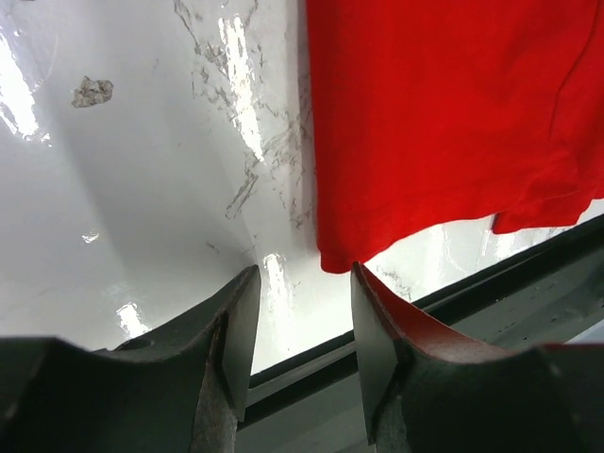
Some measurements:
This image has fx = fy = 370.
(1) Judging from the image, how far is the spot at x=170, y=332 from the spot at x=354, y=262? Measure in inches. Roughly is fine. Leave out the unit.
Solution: 3
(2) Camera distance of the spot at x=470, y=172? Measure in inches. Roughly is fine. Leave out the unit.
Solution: 7
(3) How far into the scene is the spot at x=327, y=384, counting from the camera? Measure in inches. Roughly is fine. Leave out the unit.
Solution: 8
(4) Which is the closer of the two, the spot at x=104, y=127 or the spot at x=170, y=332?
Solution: spot at x=170, y=332
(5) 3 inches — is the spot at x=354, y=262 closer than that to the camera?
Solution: no
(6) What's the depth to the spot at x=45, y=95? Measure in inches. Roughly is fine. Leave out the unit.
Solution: 4
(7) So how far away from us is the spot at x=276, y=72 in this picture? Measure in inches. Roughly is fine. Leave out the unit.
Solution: 5
